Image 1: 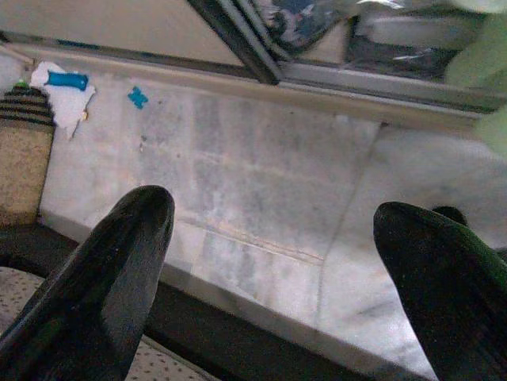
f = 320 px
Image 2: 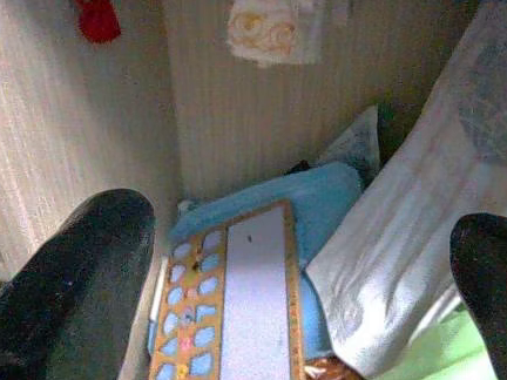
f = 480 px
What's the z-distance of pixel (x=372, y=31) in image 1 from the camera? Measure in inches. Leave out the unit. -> 20.1
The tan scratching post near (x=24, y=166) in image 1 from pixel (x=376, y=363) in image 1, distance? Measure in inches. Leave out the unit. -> 37.8
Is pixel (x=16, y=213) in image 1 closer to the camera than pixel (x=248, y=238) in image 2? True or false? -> false
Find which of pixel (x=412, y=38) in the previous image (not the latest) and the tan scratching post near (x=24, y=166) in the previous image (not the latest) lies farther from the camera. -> tan scratching post near (x=24, y=166) in the previous image (not the latest)
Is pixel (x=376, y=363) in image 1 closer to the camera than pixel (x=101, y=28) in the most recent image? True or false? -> false
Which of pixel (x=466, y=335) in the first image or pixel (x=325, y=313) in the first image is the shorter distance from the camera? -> pixel (x=466, y=335) in the first image
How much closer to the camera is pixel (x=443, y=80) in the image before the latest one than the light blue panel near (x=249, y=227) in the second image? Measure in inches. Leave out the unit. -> 5.3
